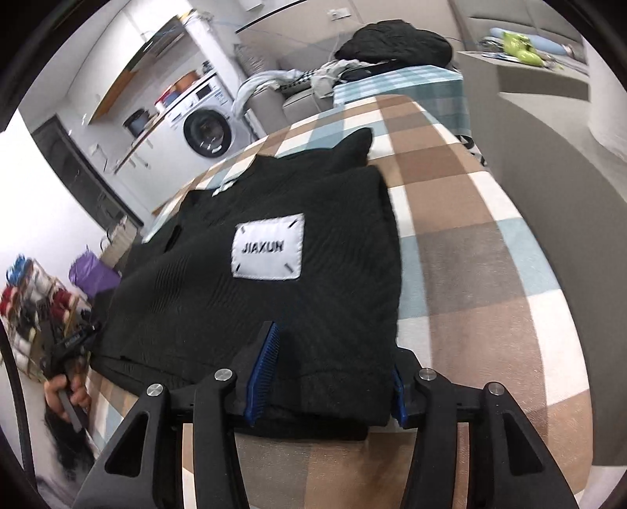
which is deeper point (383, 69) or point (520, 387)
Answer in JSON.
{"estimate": "point (383, 69)"}
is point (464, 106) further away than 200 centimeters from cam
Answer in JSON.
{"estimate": false}
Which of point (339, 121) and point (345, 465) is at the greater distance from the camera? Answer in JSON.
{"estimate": "point (339, 121)"}
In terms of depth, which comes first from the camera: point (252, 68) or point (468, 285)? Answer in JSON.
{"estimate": "point (468, 285)"}
